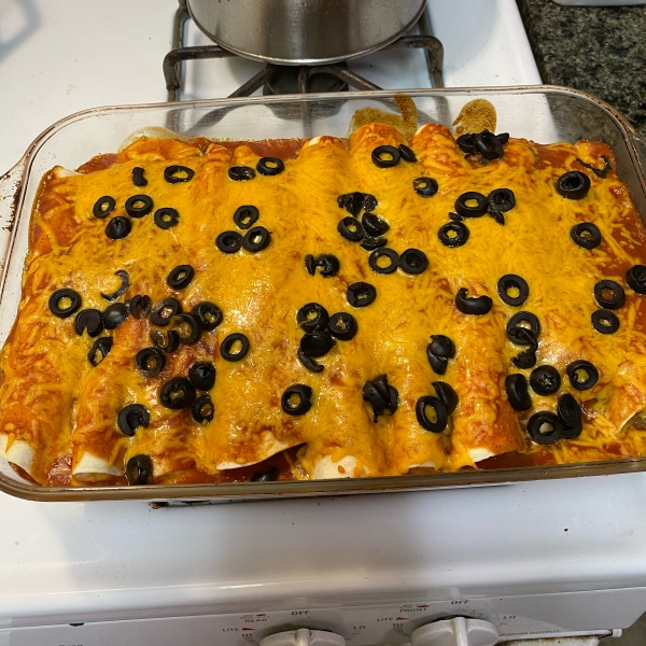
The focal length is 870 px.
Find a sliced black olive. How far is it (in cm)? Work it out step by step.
Location: (570, 417)
Endpoints: (566, 393), (573, 438)
Size in the image = sqrt((573 - 566)^2 + (438 - 393)^2) = 46 px
Actual size ≈ 1.8 cm
Depth = focal length * actual size / size in the image = 870 * 1.8 / 46 = 34.0 cm
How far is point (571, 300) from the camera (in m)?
0.359
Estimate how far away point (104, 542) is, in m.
0.339
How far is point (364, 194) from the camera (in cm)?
38.2
